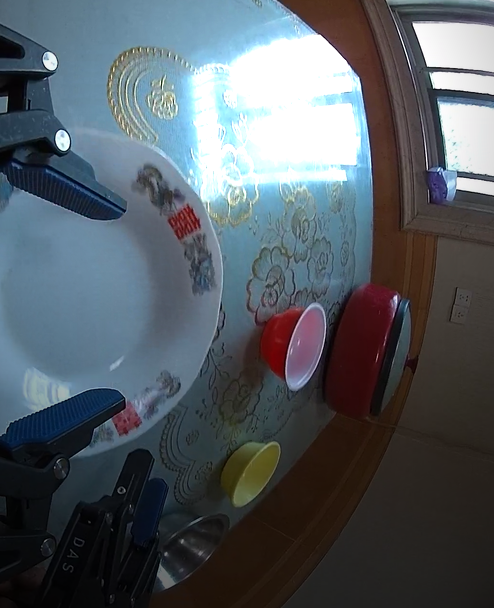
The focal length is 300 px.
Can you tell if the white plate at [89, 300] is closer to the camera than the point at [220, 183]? yes
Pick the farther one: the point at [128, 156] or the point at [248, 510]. point at [248, 510]
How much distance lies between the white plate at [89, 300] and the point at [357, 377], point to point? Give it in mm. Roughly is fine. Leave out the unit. 557
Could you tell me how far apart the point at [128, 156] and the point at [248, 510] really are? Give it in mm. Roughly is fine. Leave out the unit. 650
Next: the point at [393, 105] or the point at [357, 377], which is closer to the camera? point at [357, 377]
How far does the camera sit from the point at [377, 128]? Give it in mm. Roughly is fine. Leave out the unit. 1120
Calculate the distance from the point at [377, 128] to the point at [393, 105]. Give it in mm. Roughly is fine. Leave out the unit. 152
